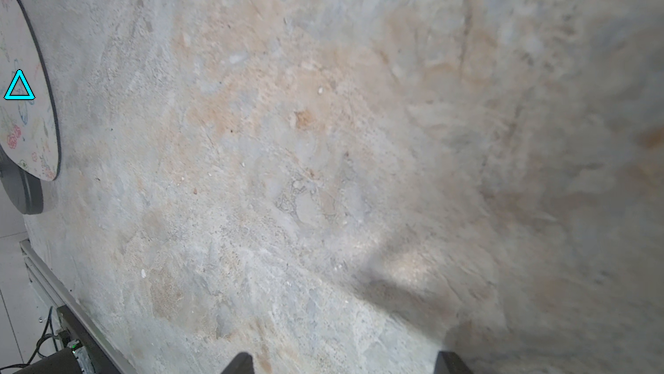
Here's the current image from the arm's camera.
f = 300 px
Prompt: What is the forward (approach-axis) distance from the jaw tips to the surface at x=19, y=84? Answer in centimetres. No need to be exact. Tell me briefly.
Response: Roughly 26cm ahead of the tips.

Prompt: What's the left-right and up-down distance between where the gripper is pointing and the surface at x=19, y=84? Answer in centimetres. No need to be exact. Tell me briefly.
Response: It needs 35cm to the left and 4cm up.

